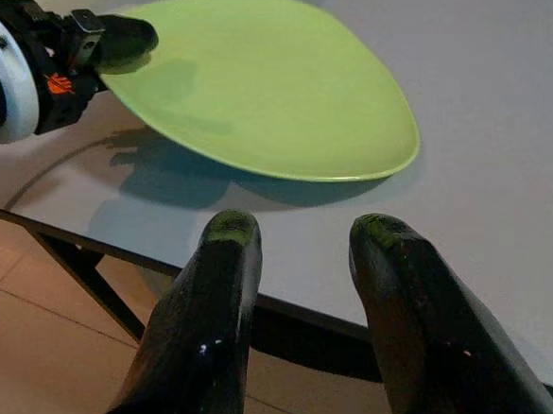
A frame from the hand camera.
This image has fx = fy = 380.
The distance from the camera to the spot at (5,386) minus the distance to the spot at (492,194) comes out to 25.2 in.
The spot at (529,140) has a depth from the camera of 9.4 in.
The distance from the camera to the spot at (457,140) is 9.6 in.
Looking through the camera, the spot at (533,139) is about 9.4 in away.
The spot at (38,218) sits 9.6 in from the camera.
The camera sees the spot at (92,87) at a depth of 8.0 in.
Between the spot at (457,140) and the spot at (38,218), the distance is 10.7 in.
